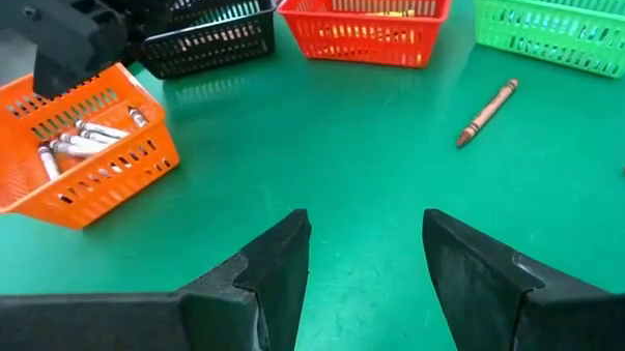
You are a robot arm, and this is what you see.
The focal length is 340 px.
Prompt: Compute the x-y correction (end-effector frame, no approach) needed to point the gripper at the brown crayon at <487, 113>. Reply in plain English.
Response: Roughly 11.1 cm right and 0.5 cm up.

Prompt: How far away along the pointing direction is the brown crayon at <487, 113> from the gripper fingertips? Reply in plain English.
Response: About 16.8 cm along the axis.

